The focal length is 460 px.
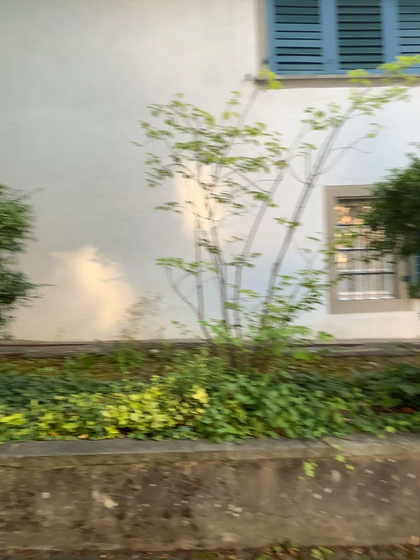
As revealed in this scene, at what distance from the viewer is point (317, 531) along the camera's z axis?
2.23 meters

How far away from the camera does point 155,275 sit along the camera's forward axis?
489 centimetres

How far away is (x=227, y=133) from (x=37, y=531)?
2355mm

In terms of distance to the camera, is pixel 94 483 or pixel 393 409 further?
pixel 393 409

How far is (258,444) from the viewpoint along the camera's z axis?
2250mm

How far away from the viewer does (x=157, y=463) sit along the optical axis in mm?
2184

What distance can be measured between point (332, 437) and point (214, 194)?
1.83 m

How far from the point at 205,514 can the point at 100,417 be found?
0.70 meters

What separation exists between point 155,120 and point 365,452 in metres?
2.56

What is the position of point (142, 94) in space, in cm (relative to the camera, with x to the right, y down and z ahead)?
(-50, -134, 347)

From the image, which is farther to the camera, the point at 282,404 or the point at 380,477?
the point at 282,404

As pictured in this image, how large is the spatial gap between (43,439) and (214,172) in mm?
2060

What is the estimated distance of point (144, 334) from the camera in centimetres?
489

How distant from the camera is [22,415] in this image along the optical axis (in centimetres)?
245

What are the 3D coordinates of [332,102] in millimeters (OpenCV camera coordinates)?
(824, -1142, 3102)

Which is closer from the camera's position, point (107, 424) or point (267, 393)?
point (107, 424)

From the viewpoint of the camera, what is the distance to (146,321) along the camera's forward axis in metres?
4.93

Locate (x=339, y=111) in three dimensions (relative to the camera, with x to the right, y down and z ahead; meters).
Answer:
(0.81, -1.01, 2.89)

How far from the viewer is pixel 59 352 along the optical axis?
405 centimetres

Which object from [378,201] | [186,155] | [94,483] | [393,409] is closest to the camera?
[94,483]

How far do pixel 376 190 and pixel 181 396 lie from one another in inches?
66.3

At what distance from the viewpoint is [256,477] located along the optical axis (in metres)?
2.22

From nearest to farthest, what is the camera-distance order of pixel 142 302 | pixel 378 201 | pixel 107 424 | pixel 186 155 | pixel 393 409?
pixel 107 424, pixel 393 409, pixel 378 201, pixel 186 155, pixel 142 302
